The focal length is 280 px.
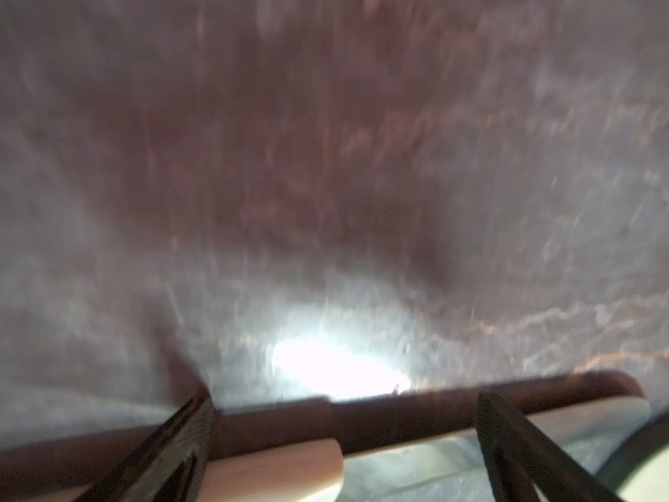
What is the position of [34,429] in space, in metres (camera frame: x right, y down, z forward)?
(-0.093, 0.052, 0.091)

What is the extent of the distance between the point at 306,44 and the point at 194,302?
0.235 feet

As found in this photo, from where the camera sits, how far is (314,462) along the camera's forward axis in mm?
102

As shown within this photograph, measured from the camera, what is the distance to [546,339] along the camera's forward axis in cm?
11.4

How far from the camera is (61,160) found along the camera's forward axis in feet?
0.223

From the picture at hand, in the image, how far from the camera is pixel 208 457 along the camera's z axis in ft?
0.348

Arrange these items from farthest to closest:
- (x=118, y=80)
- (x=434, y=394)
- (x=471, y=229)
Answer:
(x=434, y=394), (x=471, y=229), (x=118, y=80)

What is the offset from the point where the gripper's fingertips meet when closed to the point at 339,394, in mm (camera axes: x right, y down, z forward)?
(-2, 1, 10)

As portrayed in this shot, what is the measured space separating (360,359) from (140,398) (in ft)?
0.238

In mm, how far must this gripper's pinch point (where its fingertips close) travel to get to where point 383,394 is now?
21

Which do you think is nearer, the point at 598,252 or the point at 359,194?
the point at 359,194

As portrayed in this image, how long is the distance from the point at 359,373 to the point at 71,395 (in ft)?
0.298

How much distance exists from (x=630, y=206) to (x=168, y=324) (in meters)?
0.163

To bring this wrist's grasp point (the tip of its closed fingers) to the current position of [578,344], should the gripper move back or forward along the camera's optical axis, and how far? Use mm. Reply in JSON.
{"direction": "forward", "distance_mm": 23}

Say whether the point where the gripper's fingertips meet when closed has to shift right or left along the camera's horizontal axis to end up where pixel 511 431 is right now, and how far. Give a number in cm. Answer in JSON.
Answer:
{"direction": "right", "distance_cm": 4.4}

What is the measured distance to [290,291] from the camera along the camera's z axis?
8.8cm

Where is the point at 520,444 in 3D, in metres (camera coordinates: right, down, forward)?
(0.048, 0.047, 0.071)

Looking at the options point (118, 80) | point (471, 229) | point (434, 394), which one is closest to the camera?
point (118, 80)

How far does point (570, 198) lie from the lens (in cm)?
9.3

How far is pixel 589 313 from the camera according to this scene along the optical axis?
11.3cm

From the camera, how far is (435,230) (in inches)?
3.50

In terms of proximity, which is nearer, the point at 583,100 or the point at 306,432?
the point at 583,100

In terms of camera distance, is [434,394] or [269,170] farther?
[434,394]

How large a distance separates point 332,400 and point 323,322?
0.107ft

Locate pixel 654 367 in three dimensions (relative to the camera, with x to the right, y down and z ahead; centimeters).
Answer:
(16.1, 5.4, 13.4)

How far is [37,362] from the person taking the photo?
84mm

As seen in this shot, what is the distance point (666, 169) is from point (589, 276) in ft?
0.141
